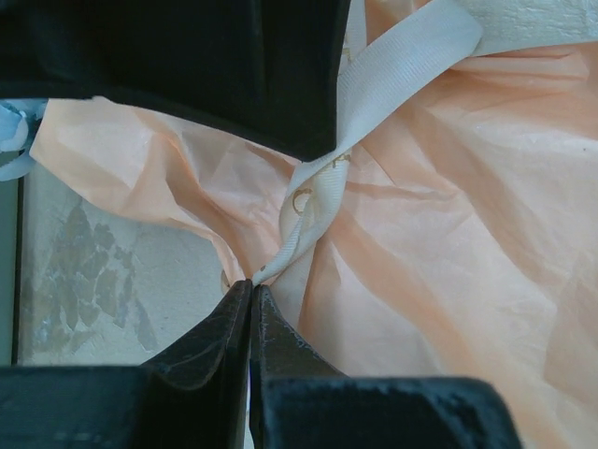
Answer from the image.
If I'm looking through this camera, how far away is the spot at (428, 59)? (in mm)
138 mm

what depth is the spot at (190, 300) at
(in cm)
23.5 cm

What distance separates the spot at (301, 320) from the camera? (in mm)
170 mm

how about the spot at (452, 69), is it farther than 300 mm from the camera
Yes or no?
No

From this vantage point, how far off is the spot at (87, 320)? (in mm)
259 mm

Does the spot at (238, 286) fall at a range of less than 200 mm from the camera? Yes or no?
Yes

